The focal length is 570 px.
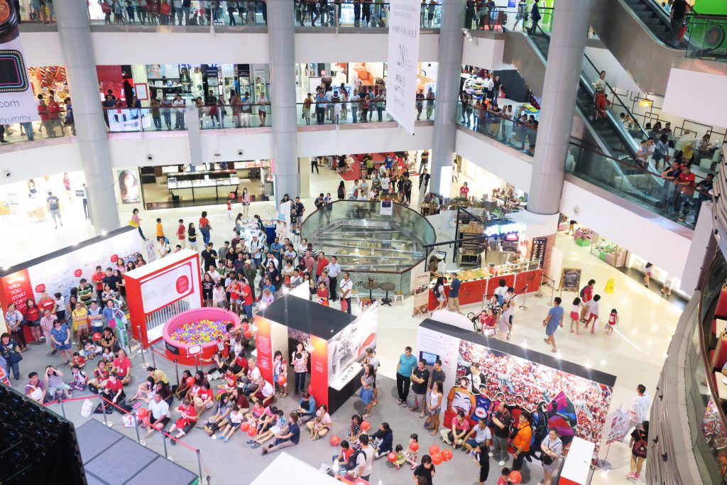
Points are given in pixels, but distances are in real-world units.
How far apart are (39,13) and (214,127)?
5.78 meters

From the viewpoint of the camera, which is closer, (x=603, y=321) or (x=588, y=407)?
(x=588, y=407)

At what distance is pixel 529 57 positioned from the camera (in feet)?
55.2

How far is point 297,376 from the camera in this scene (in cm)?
1141

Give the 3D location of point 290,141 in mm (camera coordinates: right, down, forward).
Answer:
(-2509, -3476, 19578)

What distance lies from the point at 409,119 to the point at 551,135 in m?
7.69

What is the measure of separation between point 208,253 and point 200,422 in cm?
559

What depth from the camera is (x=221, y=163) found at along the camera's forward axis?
2256cm

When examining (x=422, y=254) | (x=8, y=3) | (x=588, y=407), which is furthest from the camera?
(x=422, y=254)

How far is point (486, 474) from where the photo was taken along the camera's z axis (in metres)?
9.15

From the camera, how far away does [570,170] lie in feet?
49.5

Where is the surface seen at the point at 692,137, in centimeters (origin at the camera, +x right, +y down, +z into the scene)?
(1002, -320, 1730)

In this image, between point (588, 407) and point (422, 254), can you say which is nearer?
point (588, 407)

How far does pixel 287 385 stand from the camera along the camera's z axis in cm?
1180

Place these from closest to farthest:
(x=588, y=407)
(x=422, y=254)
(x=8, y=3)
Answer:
(x=588, y=407) → (x=8, y=3) → (x=422, y=254)

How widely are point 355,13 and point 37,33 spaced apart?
9646 millimetres

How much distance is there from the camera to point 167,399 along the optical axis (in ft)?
35.2

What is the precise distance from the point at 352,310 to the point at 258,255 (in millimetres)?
3145

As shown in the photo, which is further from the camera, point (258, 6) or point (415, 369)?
point (258, 6)

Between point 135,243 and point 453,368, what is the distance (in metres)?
9.34

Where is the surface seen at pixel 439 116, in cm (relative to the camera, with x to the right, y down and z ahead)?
(278, -465, 2088)

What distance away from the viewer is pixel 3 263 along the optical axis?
55.4ft

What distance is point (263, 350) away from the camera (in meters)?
11.5
